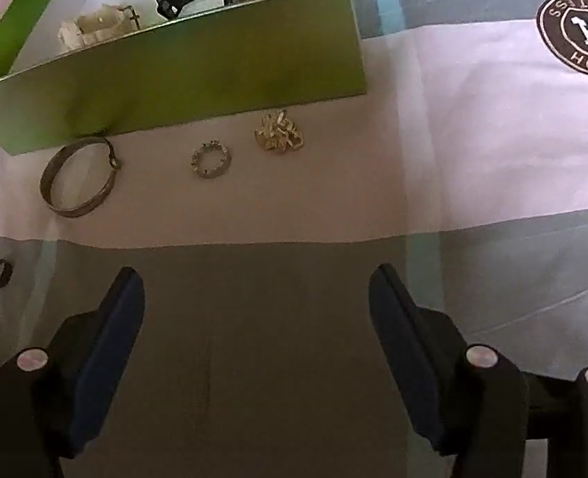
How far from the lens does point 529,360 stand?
5.91 inches

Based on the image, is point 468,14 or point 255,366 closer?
point 255,366

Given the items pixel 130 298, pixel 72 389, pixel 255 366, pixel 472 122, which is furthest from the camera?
pixel 472 122

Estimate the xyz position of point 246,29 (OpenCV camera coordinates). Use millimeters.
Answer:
(-21, -96, 181)

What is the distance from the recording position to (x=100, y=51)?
0.19 meters

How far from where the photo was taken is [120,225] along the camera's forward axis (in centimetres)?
22.6

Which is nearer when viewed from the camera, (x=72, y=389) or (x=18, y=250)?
(x=72, y=389)

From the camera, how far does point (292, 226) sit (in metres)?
0.20

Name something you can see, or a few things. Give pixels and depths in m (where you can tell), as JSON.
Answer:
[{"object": "pale bracelet", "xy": [99, 27]}, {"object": "small beaded ring", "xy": [209, 159]}, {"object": "thin dark ring", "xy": [1, 271]}, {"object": "green box", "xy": [182, 73], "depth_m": 0.207}, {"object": "metal bangle", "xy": [77, 172]}]

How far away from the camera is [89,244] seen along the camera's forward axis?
226mm

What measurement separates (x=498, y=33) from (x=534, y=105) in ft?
0.19

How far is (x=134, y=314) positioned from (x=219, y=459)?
98mm

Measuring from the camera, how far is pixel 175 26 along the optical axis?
0.581 ft

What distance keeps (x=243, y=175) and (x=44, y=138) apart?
15.6 cm

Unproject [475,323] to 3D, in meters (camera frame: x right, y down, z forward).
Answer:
(0.074, 0.037, 0.163)

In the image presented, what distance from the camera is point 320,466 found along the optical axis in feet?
0.51

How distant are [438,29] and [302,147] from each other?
0.12 m

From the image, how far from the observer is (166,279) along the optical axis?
20.5 cm
